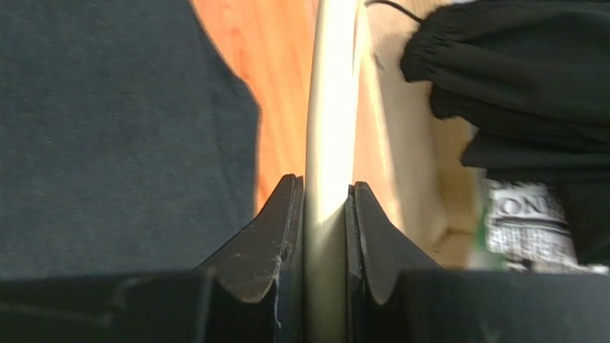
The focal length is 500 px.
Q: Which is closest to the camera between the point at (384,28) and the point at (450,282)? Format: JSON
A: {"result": "point at (450,282)"}
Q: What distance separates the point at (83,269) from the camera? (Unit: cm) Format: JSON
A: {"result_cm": 26.8}
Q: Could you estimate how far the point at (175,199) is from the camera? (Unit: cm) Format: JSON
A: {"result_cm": 30.9}
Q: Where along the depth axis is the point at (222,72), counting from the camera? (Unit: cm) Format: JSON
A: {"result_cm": 34.5}
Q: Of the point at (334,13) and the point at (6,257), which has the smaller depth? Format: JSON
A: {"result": "point at (334,13)"}
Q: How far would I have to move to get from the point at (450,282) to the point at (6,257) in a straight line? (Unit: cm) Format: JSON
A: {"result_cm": 24.8}
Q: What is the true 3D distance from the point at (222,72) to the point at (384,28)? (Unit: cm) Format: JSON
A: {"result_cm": 28.5}
